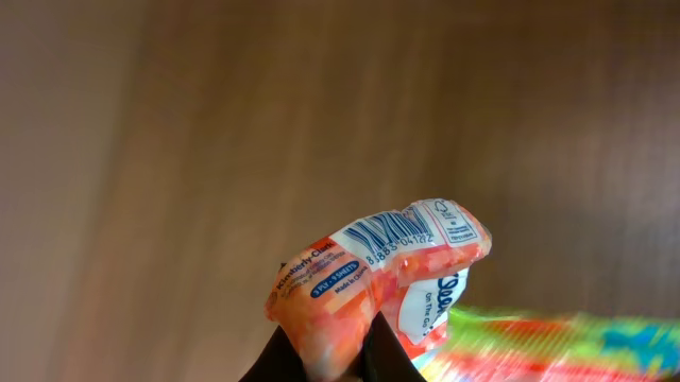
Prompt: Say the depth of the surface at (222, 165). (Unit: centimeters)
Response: 28.7 cm

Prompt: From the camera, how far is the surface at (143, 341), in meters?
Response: 0.274 m

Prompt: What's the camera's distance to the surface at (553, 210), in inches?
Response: 8.1 in

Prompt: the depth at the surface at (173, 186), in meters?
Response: 0.297 m

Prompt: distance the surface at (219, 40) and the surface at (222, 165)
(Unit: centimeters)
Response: 12.1 cm

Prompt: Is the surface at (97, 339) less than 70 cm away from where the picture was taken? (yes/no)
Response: yes

